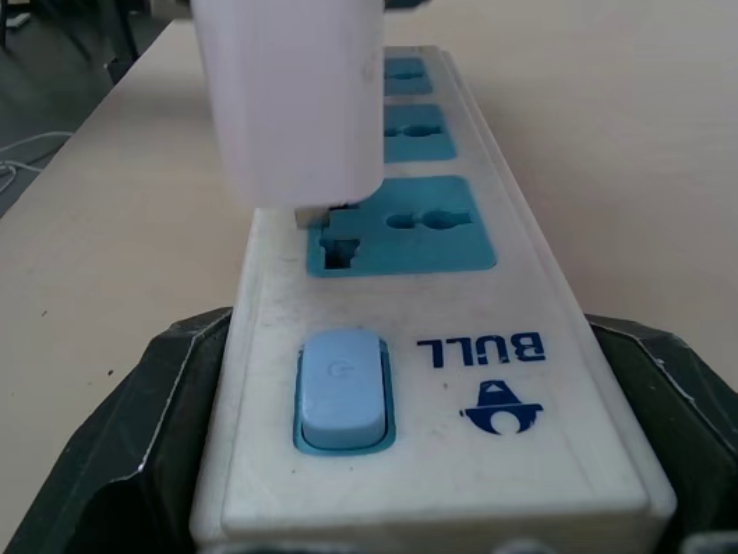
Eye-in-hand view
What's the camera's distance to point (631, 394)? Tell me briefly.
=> The distance from the camera to point (631, 394) is 7.2 cm.
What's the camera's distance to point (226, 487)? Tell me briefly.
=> The distance from the camera to point (226, 487) is 6.2 cm.
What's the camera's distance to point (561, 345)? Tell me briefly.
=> The distance from the camera to point (561, 345) is 7.6 cm.
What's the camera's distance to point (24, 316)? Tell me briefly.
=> The distance from the camera to point (24, 316) is 15.0 cm.
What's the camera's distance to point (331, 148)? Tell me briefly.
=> The distance from the camera to point (331, 148) is 7.6 cm.
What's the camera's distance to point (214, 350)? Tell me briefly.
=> The distance from the camera to point (214, 350) is 7.8 cm.
